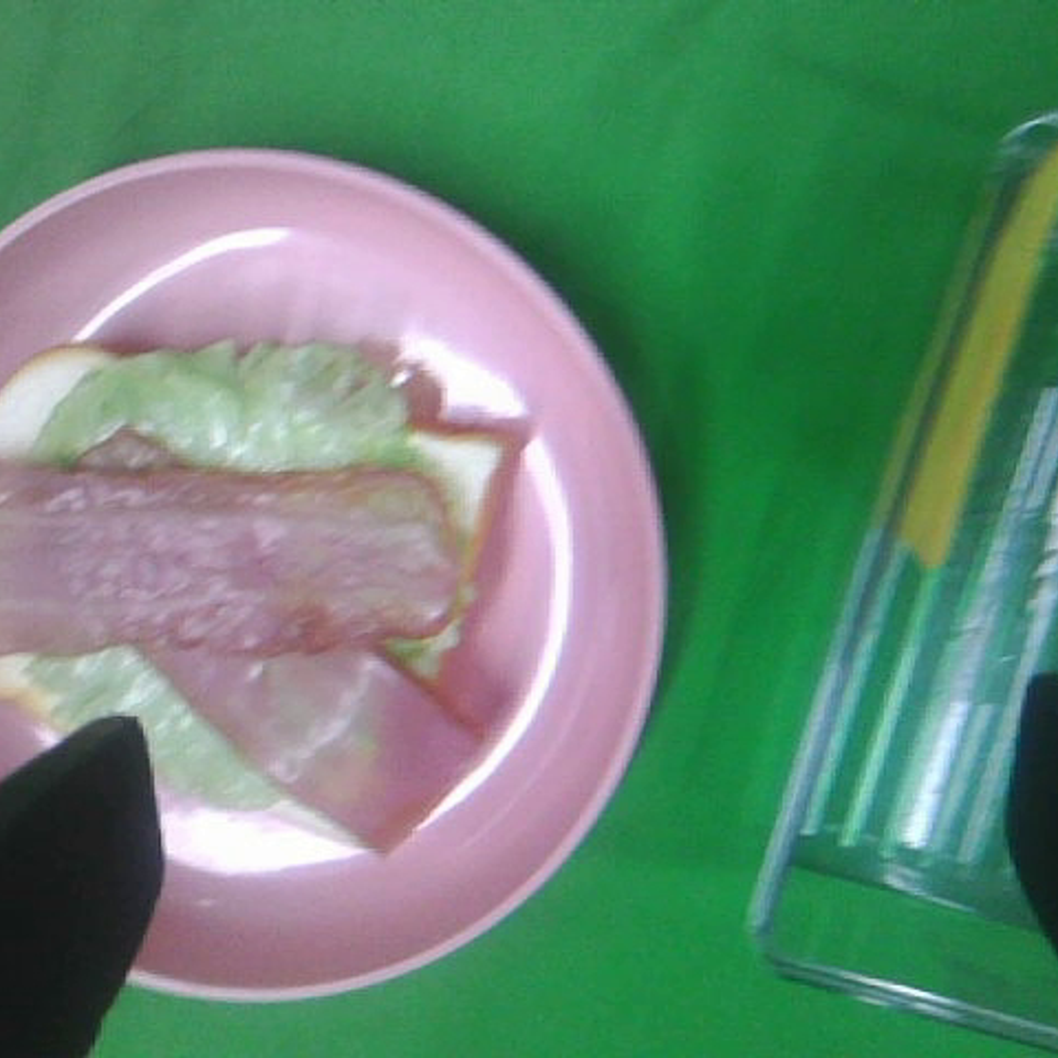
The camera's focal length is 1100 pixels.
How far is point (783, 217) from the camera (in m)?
0.285
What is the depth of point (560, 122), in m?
0.286
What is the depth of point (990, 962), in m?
0.308
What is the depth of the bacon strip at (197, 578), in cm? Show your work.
Physical size ≈ 4.3 cm
Edge pixels: (197, 470), (197, 644)
Apparent size = 644 − 470 = 174 px
Depth = focal length × physical size ÷ apparent size = 1100 × 4.3 ÷ 174 = 27.2 cm
